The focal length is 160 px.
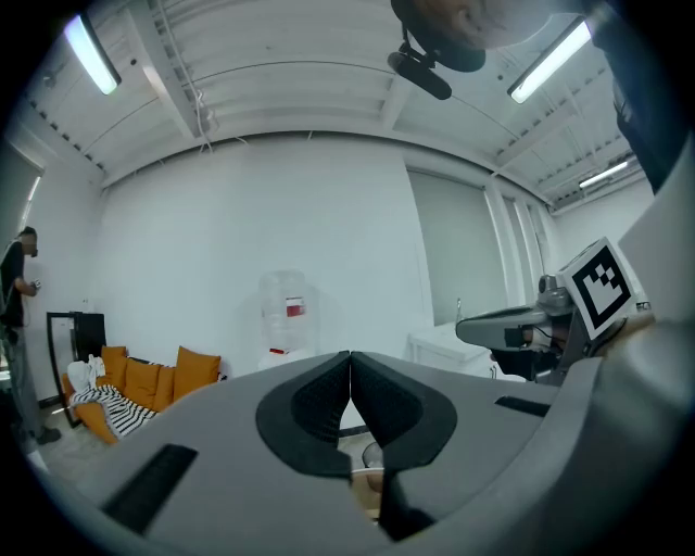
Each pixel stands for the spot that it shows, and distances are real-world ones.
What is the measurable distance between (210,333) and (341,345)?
959 mm

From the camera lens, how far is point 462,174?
177.5cm

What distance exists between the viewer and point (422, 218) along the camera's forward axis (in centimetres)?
157.1

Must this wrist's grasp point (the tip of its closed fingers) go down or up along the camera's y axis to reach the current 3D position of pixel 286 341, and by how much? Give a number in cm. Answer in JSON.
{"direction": "down", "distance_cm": 31.4}

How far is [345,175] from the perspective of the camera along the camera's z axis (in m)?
1.325

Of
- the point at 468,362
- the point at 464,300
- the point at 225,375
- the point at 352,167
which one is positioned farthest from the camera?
the point at 464,300

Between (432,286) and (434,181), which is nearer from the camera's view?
(432,286)

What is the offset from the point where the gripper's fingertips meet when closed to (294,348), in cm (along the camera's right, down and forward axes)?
(-30.6, 36.7, 73.5)

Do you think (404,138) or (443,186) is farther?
(443,186)

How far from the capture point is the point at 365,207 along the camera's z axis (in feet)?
4.267

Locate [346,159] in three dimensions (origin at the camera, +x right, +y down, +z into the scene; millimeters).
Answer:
(-12, -1073, 1361)

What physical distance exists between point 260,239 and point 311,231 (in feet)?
1.259

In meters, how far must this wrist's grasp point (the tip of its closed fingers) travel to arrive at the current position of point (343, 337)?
1.073

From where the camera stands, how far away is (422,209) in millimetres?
1599

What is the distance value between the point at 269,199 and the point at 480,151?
2758 mm

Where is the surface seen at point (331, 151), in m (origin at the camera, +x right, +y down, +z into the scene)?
(-0.157, -1.160, 1.349)

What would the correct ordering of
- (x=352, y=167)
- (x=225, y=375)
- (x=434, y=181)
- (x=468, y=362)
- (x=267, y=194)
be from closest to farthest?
(x=468, y=362), (x=225, y=375), (x=267, y=194), (x=352, y=167), (x=434, y=181)

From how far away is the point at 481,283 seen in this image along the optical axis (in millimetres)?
1621

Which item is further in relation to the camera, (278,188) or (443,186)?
(443,186)

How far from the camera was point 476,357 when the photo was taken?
2.429 ft

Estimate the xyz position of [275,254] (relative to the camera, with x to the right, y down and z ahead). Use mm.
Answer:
(-522, -131, 1112)

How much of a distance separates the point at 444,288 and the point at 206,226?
7.183 feet

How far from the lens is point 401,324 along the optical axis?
1197mm

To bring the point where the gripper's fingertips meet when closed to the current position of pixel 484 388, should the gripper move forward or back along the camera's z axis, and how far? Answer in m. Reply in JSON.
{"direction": "back", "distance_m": 0.059}

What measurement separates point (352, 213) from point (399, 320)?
0.922 m

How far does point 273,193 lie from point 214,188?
57.3 cm

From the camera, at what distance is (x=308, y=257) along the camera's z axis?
1.153 metres
